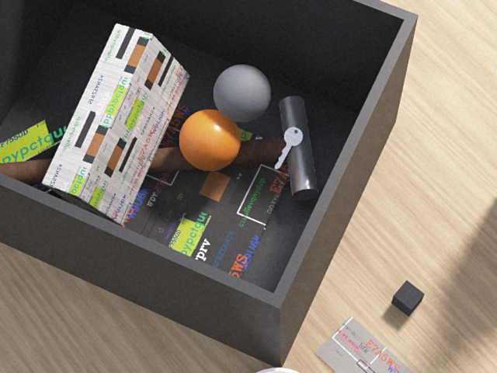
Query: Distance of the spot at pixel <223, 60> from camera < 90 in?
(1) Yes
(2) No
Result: 1
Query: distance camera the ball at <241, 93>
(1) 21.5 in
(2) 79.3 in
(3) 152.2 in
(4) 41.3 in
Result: 4
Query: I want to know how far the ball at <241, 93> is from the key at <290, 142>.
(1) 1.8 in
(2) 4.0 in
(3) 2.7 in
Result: 2
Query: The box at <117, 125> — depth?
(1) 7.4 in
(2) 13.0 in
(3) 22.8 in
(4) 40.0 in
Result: 4
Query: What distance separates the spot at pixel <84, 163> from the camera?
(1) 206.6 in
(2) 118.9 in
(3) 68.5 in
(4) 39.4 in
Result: 4
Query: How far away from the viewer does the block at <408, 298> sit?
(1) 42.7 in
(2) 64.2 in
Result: 1
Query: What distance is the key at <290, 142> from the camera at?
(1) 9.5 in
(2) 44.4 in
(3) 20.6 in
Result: 2
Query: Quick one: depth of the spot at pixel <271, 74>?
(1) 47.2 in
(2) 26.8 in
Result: 1
